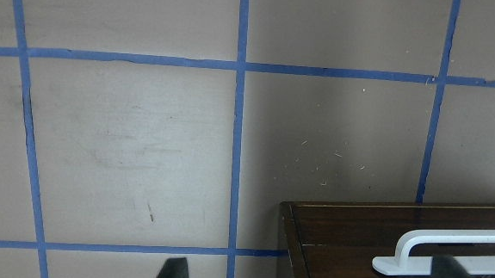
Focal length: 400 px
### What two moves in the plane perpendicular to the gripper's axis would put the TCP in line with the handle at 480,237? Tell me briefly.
Move 6.6 in right and 2.9 in down.

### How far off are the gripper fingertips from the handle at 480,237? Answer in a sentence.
Measured at the fingertips, my distance to the handle at 480,237 is 10.8 in.

